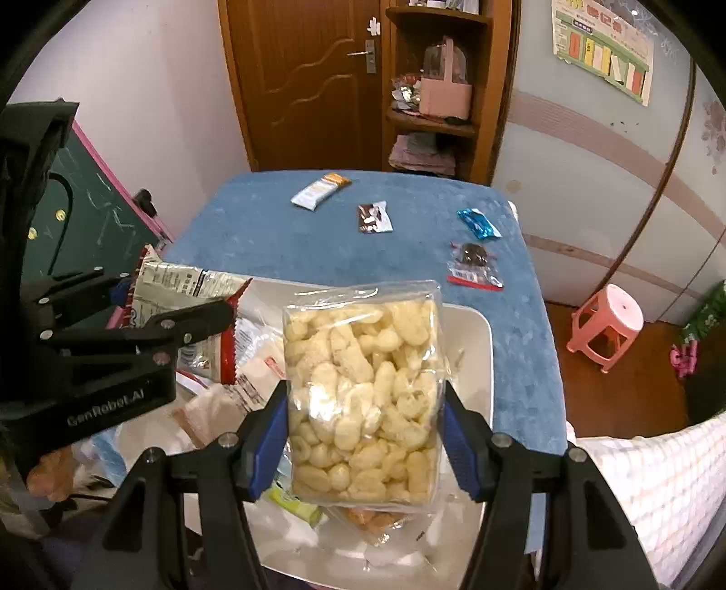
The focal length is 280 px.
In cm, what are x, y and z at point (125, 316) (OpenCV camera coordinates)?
(-14.3, 0.3, 12.1)

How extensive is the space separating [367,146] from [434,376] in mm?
1572

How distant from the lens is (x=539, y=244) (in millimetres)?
927

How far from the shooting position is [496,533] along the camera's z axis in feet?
0.127

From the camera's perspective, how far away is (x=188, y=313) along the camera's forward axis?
0.117 meters

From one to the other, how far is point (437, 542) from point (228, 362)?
0.236 metres

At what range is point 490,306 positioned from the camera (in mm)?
347

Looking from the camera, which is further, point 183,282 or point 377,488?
point 183,282

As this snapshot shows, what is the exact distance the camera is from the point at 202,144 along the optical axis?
3.412 ft

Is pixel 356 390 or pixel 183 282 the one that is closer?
pixel 356 390

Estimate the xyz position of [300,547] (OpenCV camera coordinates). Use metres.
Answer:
(-0.060, 0.223, 0.187)

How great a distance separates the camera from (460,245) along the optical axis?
418mm

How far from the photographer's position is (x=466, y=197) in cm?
50.3

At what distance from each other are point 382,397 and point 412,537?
20.9 cm

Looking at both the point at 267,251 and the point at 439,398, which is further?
the point at 267,251

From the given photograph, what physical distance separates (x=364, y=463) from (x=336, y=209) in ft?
1.517

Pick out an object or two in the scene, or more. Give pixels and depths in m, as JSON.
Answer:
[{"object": "white bin", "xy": [481, 363], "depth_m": 0.223}, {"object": "Lipo packet", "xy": [182, 286], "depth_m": 0.133}]

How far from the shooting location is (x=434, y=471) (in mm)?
88
